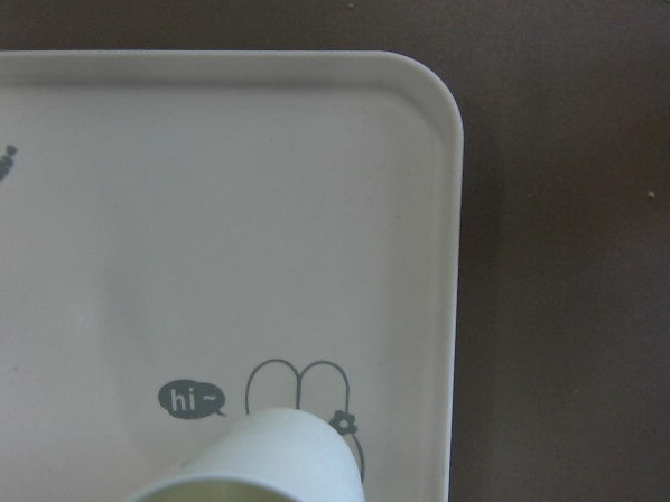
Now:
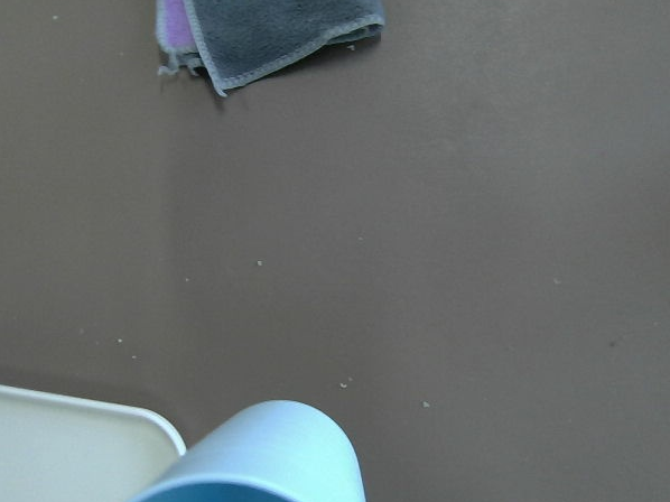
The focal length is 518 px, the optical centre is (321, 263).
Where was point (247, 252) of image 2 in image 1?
out of view
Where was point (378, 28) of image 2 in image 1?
out of view
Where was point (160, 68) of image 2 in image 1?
out of view
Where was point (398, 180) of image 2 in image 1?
out of view
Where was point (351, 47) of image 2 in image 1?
out of view
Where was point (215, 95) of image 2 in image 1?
out of view
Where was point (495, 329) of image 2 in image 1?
out of view
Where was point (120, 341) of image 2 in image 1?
out of view
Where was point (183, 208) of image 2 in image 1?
out of view
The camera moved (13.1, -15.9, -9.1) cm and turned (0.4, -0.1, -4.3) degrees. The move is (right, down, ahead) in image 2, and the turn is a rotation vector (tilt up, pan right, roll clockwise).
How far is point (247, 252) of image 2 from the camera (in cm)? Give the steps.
In image 1: out of view, so can't triangulate
Estimated depth ≈ 30.2 cm
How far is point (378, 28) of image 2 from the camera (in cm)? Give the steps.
In image 1: out of view, so can't triangulate
Estimated depth ≈ 29.4 cm
